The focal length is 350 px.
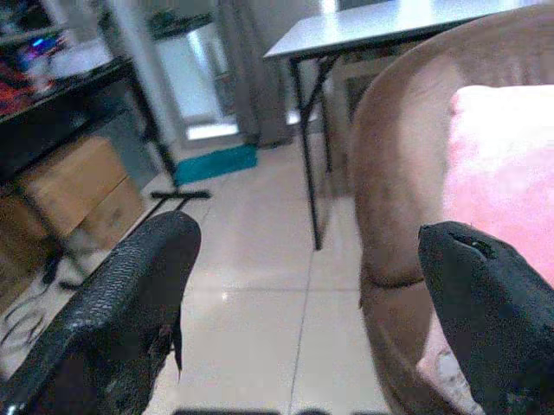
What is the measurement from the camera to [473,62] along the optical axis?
2.263ft

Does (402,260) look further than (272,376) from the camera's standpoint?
No

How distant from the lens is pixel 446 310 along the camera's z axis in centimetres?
8.7

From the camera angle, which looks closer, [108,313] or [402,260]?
[108,313]

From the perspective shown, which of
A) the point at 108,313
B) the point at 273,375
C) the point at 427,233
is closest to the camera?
the point at 108,313

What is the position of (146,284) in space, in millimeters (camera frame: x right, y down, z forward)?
(-26, 15, 68)

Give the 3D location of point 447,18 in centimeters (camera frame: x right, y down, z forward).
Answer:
(40.1, -45.5, 85.6)

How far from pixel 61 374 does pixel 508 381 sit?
0.079 meters

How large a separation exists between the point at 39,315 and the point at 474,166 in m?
1.519

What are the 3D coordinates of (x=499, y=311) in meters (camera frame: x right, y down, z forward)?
(0.042, 0.020, 0.068)

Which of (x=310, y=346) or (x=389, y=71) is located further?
(x=310, y=346)

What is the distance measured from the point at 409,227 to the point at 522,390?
0.543 metres

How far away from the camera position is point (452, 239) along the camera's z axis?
0.290ft

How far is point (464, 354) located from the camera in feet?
0.264

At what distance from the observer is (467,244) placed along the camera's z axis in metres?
0.083

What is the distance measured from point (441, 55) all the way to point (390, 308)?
1.640ft

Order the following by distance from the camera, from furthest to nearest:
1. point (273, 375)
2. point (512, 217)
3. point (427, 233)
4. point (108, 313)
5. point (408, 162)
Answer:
point (273, 375) > point (408, 162) > point (512, 217) > point (427, 233) > point (108, 313)

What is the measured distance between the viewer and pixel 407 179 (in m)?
0.575

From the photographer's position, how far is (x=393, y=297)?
0.645m

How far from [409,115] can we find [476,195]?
0.303m

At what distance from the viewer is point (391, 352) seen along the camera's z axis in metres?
0.593

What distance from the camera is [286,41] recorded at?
3.520 ft

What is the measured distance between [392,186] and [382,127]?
11.2 cm
